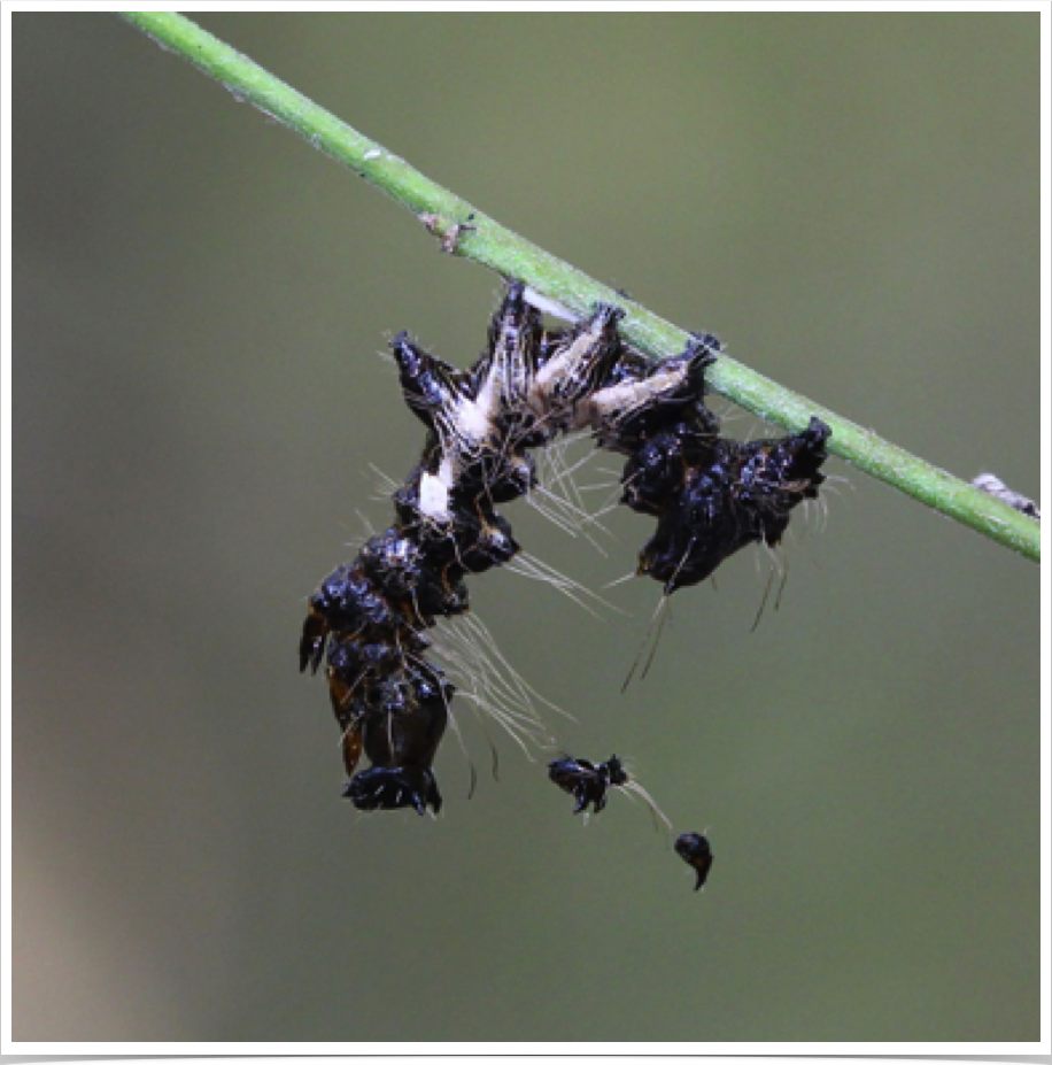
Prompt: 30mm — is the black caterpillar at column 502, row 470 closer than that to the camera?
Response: no

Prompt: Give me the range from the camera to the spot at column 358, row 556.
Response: 59mm

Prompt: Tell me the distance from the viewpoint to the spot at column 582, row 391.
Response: 57mm

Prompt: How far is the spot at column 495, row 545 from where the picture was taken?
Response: 58mm

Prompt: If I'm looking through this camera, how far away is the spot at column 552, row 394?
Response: 57mm

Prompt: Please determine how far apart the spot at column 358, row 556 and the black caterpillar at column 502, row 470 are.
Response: 6mm

